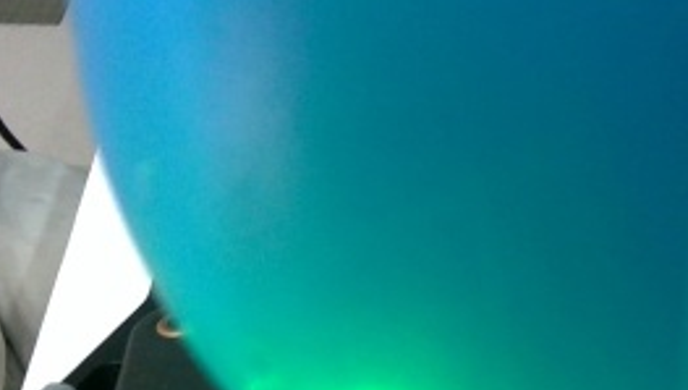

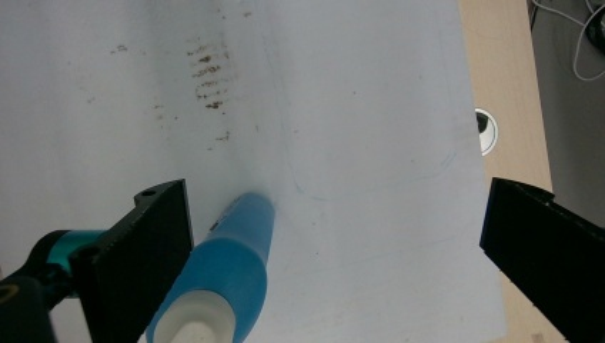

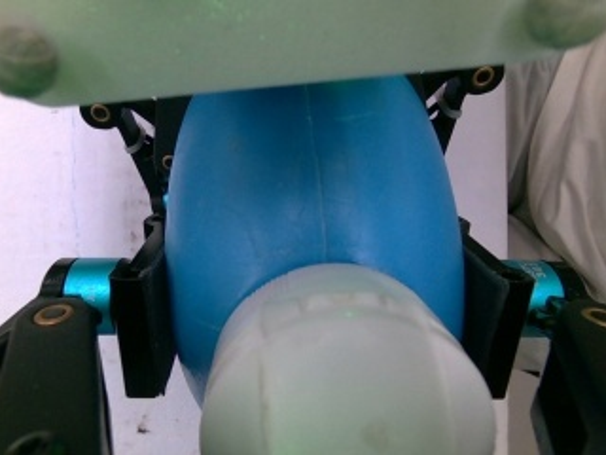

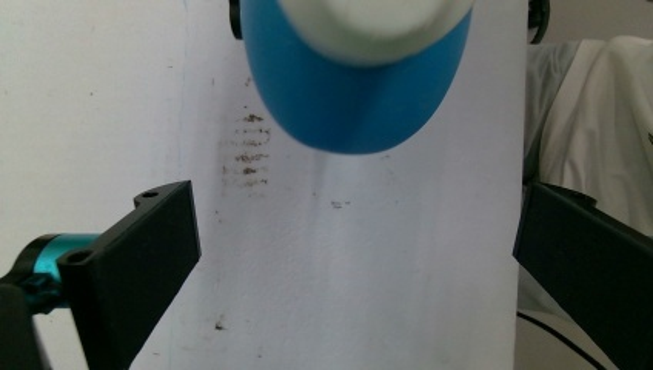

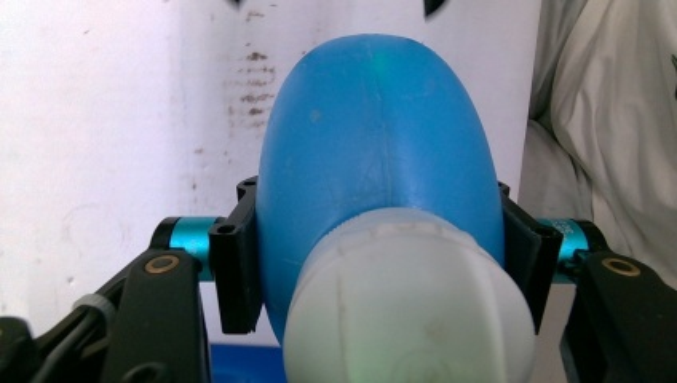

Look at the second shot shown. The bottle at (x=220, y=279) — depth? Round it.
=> Roughly 14cm
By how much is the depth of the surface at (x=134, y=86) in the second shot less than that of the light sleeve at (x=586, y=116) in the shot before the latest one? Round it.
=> 7cm
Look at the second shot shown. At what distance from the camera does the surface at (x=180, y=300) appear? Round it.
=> Roughly 13cm
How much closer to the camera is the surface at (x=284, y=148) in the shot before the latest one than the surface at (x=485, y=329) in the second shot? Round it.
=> 6cm
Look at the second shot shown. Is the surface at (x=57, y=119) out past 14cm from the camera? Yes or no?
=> Yes
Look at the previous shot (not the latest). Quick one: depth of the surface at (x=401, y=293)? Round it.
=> Roughly 29cm
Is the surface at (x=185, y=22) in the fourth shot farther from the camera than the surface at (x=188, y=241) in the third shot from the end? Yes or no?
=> Yes
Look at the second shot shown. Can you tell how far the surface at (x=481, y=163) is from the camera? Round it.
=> Roughly 33cm
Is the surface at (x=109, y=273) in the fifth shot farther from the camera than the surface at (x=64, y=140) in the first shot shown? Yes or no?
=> No
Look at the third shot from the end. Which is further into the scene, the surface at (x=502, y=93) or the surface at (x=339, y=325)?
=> The surface at (x=502, y=93)
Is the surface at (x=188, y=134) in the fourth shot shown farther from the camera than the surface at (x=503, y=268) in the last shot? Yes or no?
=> Yes
